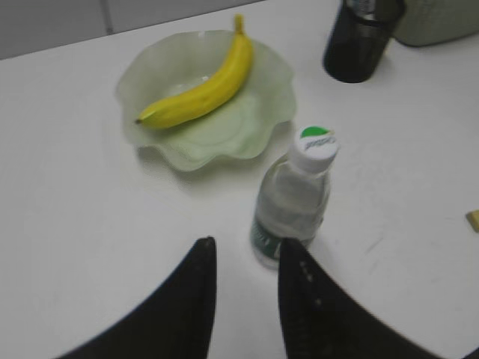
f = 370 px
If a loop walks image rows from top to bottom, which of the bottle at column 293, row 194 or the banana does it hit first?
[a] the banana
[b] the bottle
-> [a]
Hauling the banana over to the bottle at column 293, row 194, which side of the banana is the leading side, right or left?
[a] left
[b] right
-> [b]
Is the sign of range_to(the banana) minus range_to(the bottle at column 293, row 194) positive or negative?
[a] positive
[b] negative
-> [a]
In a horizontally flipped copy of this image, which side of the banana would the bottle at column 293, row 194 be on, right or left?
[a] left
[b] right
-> [a]
